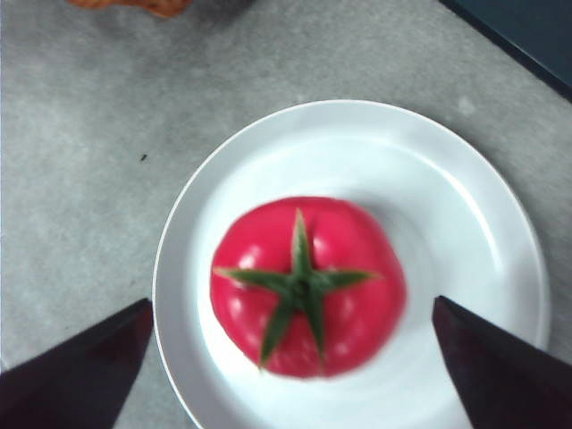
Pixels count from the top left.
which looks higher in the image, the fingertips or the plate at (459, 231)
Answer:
The plate at (459, 231)
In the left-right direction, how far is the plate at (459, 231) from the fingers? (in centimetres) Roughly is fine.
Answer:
Right: 8 cm
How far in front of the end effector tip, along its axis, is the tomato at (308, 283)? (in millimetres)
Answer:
Around 23 mm
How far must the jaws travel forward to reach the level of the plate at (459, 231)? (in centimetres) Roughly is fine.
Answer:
Around 7 cm
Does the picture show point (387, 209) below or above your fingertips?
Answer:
Above
